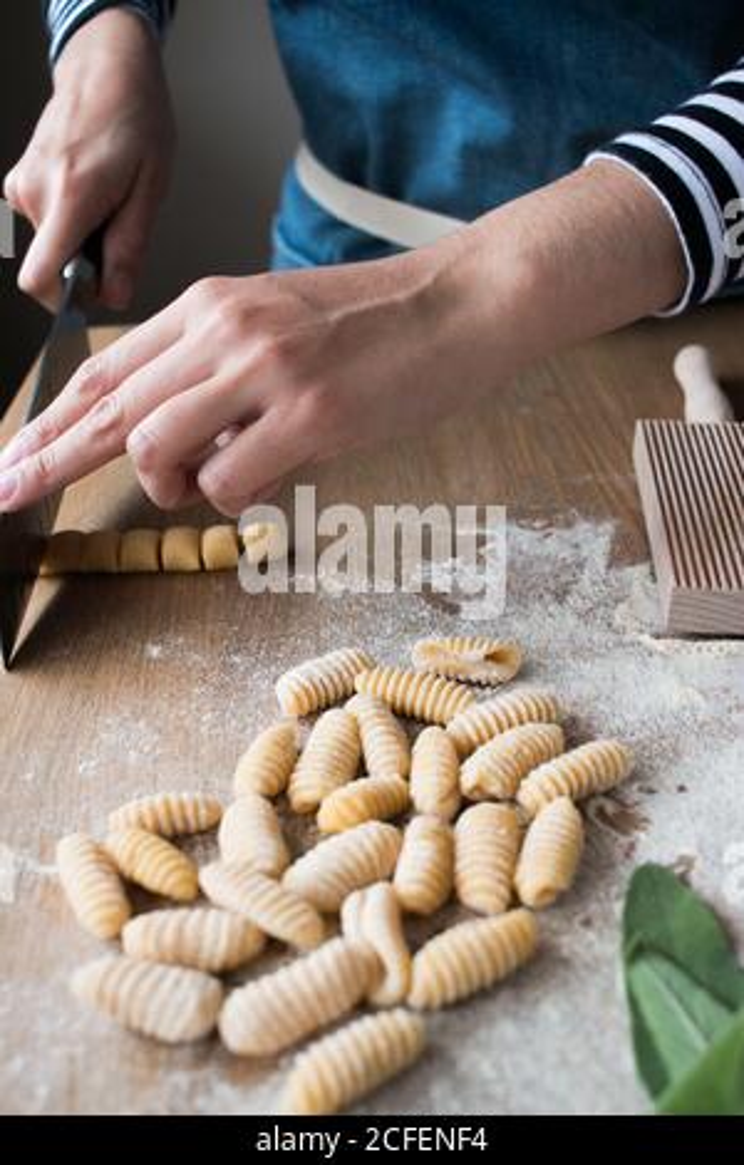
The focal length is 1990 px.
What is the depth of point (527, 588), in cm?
63.7
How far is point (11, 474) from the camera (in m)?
0.60
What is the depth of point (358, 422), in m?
0.58
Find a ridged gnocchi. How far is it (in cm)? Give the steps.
Position in the image: (298, 1000)
Opposite edges: (224, 1039), (375, 955)
Span in pixels = √((375 − 224)² + (1039 − 955)²) = 173 px
Actual span ≈ 4.3 cm
Distance = focal length × actual span / span in pixels = 1990 × 4.3 / 173 = 49.5 cm
